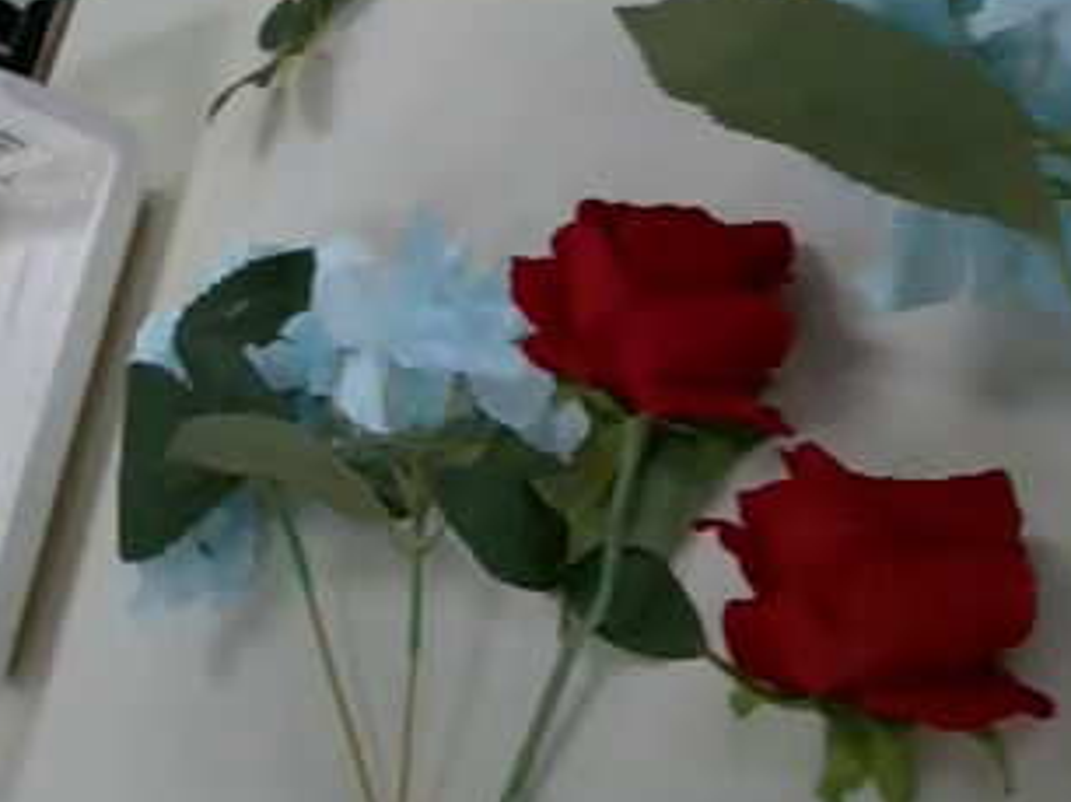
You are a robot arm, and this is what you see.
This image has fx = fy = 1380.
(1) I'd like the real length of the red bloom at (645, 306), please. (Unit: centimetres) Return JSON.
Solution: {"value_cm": 8.4}
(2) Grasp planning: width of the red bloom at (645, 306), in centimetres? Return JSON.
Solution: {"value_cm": 6.0}
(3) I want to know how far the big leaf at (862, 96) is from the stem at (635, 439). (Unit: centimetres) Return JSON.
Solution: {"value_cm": 16.1}
